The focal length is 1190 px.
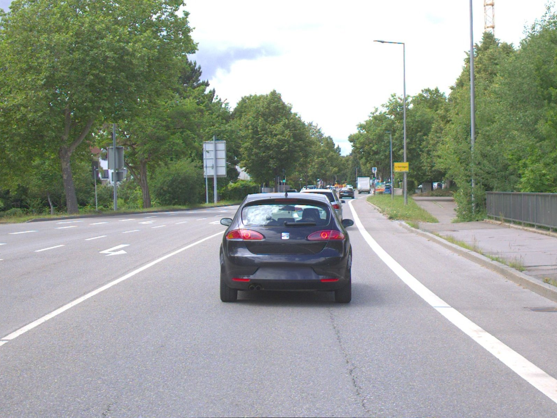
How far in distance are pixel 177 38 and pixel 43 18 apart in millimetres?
8617

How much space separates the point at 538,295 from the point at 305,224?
3911 mm

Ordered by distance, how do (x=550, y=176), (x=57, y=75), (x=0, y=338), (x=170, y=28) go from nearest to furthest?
(x=0, y=338)
(x=550, y=176)
(x=57, y=75)
(x=170, y=28)

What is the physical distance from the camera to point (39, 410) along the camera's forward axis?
8050 mm

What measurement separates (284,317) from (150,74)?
52.9 meters

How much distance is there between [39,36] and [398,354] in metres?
54.5

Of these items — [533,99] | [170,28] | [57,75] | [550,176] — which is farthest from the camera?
[170,28]

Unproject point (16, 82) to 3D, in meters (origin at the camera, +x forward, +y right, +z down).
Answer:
(66.62, -14.65, -7.02)

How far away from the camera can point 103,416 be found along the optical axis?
788 centimetres

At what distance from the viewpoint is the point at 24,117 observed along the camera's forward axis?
64.1 metres

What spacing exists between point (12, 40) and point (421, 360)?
195ft

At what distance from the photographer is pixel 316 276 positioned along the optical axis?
46.6ft

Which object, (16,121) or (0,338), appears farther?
(16,121)

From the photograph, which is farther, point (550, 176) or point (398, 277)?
point (550, 176)

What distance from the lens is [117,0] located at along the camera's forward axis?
216 ft

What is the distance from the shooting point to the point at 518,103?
4151 cm

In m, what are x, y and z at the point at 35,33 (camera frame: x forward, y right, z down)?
(62.64, -12.76, -9.17)

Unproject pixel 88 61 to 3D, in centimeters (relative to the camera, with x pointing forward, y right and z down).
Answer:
(6310, -1003, -776)

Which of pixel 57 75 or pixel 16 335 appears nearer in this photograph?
pixel 16 335

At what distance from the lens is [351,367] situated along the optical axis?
10061mm

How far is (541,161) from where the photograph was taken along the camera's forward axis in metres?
39.7

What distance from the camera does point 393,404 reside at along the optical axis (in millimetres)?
8430

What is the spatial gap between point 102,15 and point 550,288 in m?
49.5
